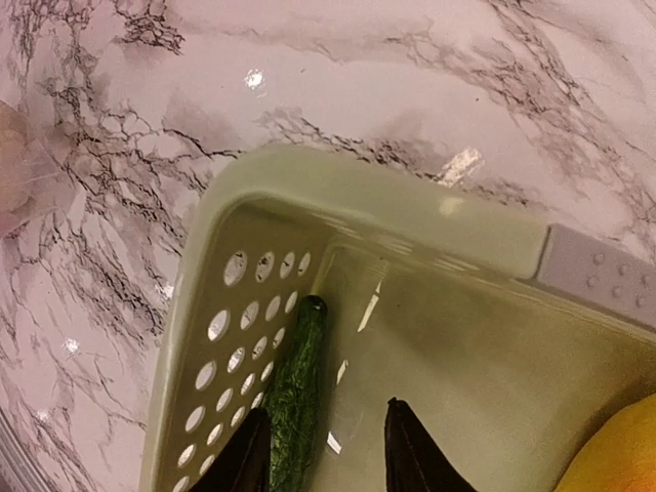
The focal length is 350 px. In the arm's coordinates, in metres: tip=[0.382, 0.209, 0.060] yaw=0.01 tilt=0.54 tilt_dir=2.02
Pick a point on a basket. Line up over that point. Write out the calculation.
Basket: pixel (482, 313)
Going straight down, the gripper lands at: (351, 371)
Offset right in the image ≈ 0.053 m
Offset up in the image ≈ 0.024 m
Image right, in the arm's axes = (cos(yaw), sin(yaw)) = (cos(0.01), sin(0.01)) = (1.000, 0.010)
Image up, in the arm's axes = (-sin(yaw), cos(yaw)) = (-0.010, 1.000)
Move = offset right × image right + offset up × image up = 0.053 × (1.000, 0.010) + 0.024 × (-0.010, 1.000) = (0.053, 0.025) m
New position = tip + move = (0.382, 0.209) + (0.053, 0.025) = (0.435, 0.234) m
Distance to move = √(0.053² + 0.025²) = 0.059 m
Lined up before moving (within 0.02 m)? 0.059 ≥ 0.02, so no
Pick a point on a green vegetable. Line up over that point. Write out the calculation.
Green vegetable: pixel (292, 400)
Going straight down, the gripper lands at: (351, 371)
Offset right in the image ≈ -0.019 m
Offset up in the image ≈ -0.007 m
Image right, in the arm's axes = (cos(yaw), sin(yaw)) = (cos(0.01), sin(0.01)) = (1.000, 0.010)
Image up, in the arm's axes = (-sin(yaw), cos(yaw)) = (-0.010, 1.000)
Move = offset right × image right + offset up × image up = -0.019 × (1.000, 0.010) + (-0.007) × (-0.010, 1.000) = (-0.019, -0.007) m
New position = tip + move = (0.382, 0.209) + (-0.019, -0.007) = (0.363, 0.202) m
Distance to move = √((-0.019)² + (-0.007)²) = 0.02025 m
Lined up before moving (within 0.02 m)? 0.02025 ≥ 0.02, so no
